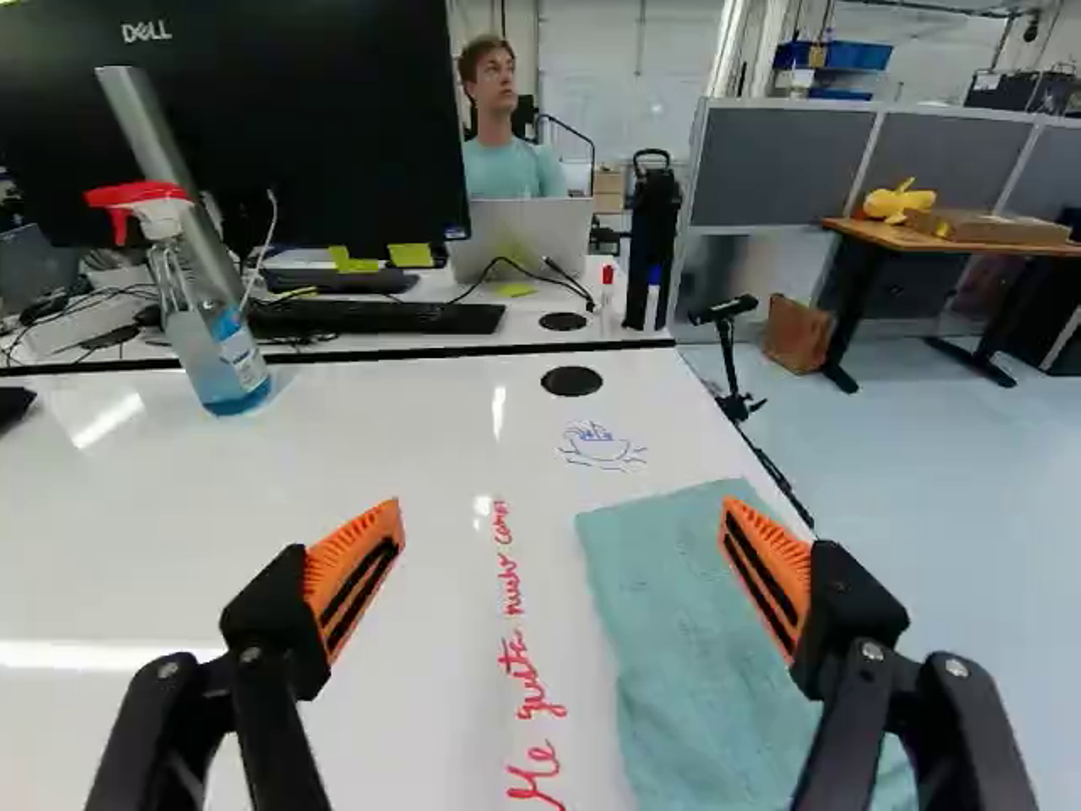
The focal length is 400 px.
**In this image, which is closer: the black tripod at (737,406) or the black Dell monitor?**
black Dell monitor

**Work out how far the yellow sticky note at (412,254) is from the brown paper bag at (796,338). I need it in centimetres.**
204.6

